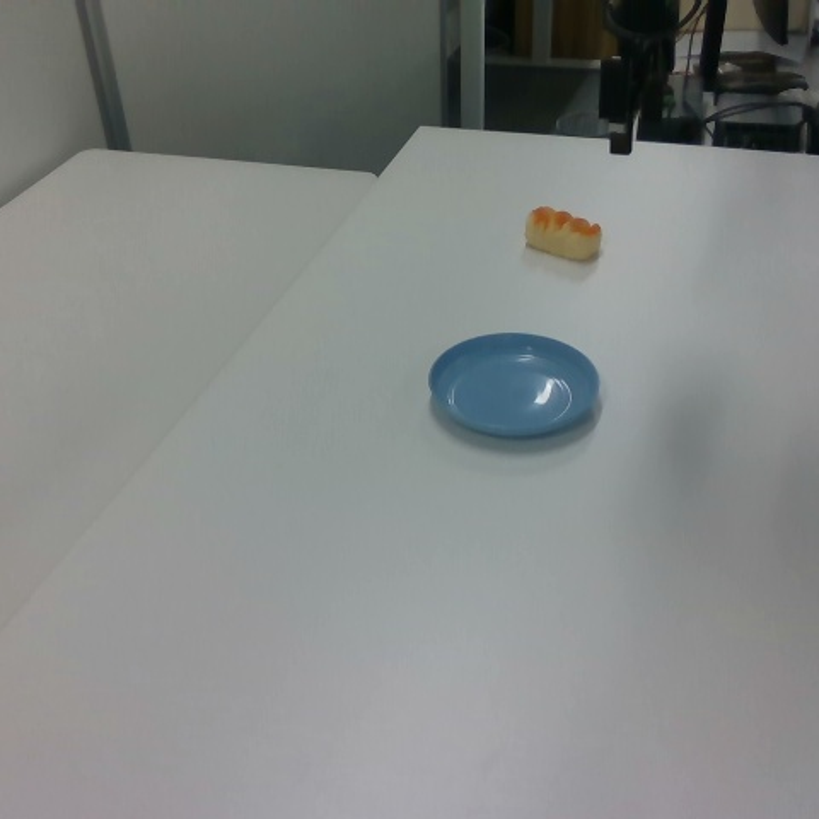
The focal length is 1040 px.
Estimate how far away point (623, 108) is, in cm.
101.2
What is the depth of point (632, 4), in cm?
98.8
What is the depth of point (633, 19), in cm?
99.5
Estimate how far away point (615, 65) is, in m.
0.998
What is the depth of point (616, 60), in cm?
99.7
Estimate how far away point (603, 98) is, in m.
1.018
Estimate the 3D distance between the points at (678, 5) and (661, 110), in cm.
13.4
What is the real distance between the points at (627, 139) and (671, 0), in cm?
13.4
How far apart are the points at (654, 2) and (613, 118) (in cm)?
11.0
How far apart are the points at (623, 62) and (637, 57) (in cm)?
2.9
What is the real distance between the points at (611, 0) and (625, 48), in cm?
4.7
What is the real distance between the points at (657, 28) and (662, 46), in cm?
5.0
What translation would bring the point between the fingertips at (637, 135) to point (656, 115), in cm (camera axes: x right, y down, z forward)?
2.6, -2.8, 2.2
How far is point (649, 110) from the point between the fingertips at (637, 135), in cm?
4.5
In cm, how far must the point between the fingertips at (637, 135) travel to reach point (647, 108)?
4.6
